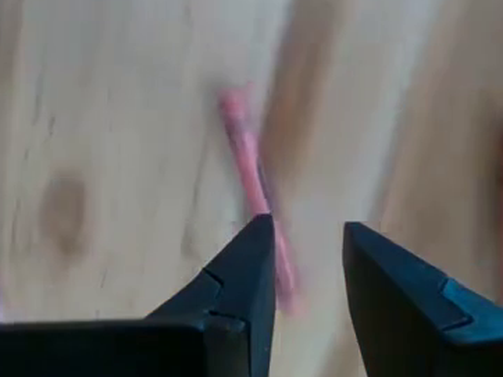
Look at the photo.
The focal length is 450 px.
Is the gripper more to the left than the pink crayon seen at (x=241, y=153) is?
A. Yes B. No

B.

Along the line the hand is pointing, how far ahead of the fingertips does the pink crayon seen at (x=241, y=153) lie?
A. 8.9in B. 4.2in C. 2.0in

C.

